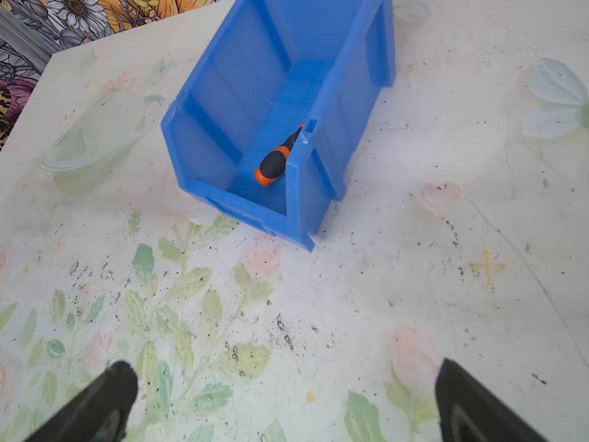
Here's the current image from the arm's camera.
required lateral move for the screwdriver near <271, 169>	Left.
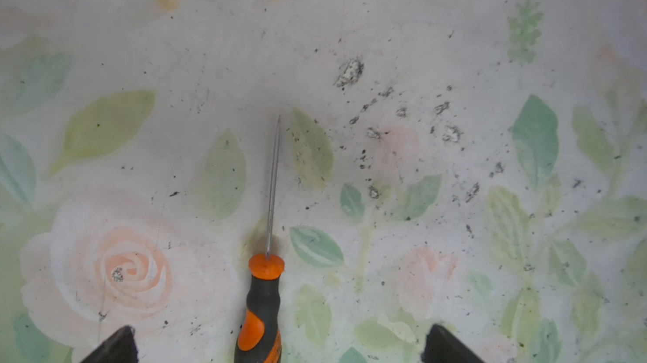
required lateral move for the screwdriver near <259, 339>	Left.
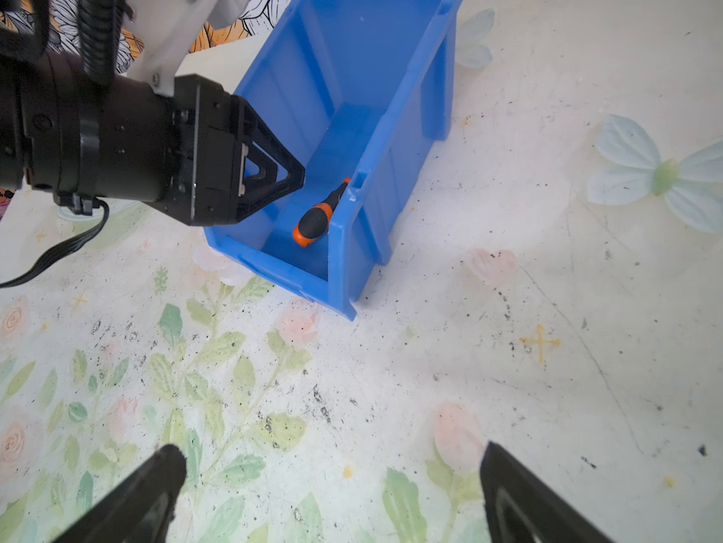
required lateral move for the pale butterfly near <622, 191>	Right.
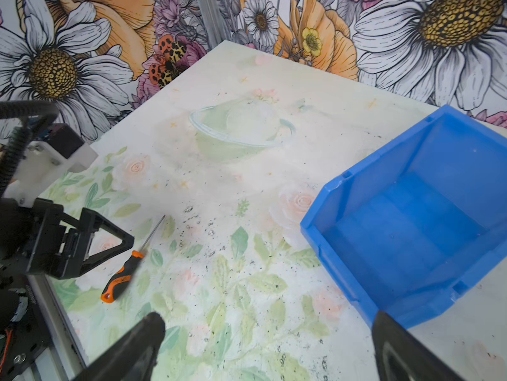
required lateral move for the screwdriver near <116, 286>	Left.
